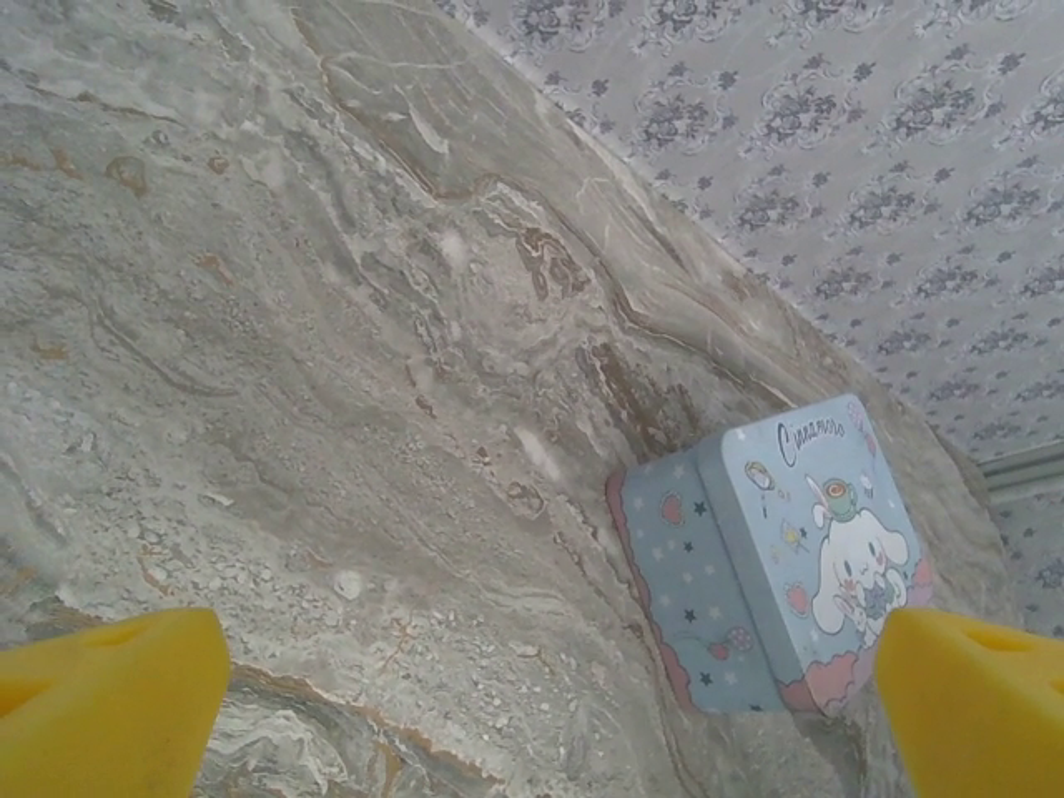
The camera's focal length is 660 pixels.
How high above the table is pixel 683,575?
Its height is 31mm.
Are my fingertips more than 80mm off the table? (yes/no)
yes
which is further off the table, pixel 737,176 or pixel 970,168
Pixel 970,168 is higher.
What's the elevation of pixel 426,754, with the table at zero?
It's 0mm up.
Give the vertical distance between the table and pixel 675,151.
Its height is 18mm.
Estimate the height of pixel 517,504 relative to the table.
Its height is 0mm.
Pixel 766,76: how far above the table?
Its height is 99mm.
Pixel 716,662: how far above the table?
It's 32mm up.
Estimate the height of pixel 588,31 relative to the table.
It's 38mm up.
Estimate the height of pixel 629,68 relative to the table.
Its height is 40mm.
